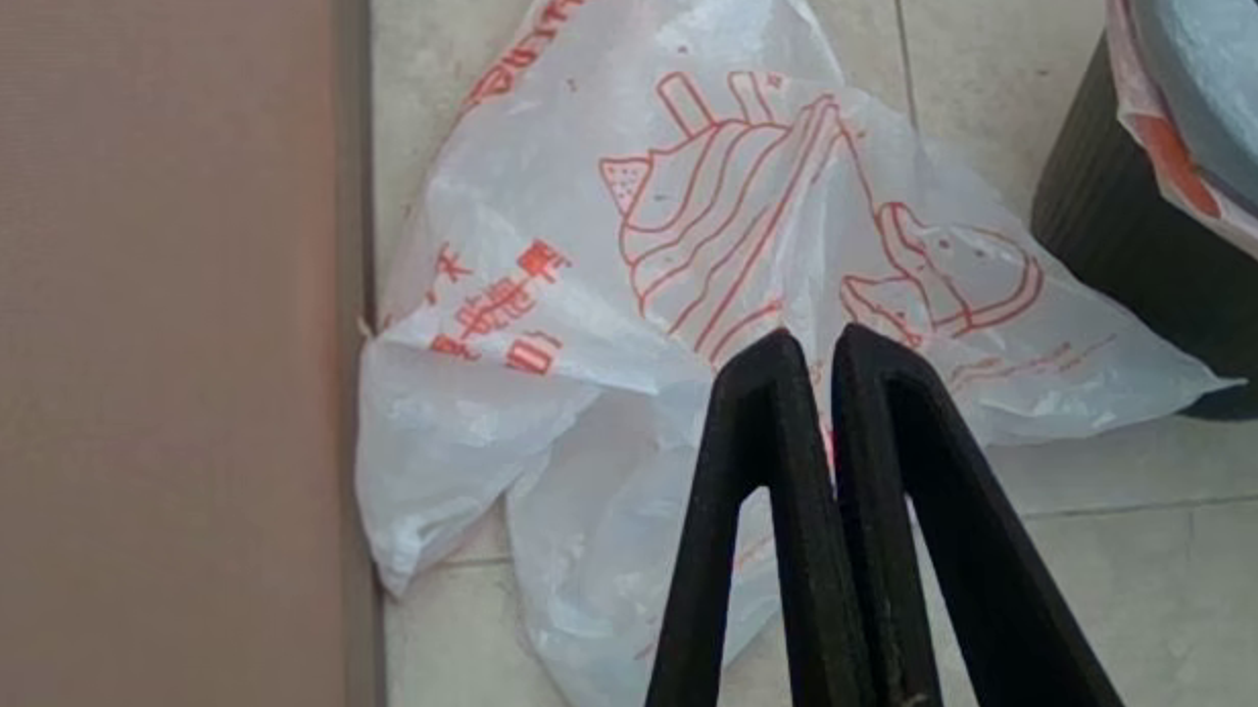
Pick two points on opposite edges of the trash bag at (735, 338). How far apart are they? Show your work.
Real size: about 28.0 cm
Endpoints: (514, 567), (924, 144)
Apparent size = sqrt((924 - 514)^2 + (567 - 144)^2) = 589 px
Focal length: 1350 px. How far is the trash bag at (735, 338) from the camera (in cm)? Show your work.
Depth = focal length * real size / apparent size = 1350 * 28.0 / 589 = 64.2 cm
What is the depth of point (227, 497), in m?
0.49
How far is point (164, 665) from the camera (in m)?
0.43
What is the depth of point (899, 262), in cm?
63.6
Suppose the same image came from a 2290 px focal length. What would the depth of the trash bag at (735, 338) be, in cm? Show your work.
Depth = focal length * real size / apparent size = 2290 * 28.0 / 589 = 108.9 cm
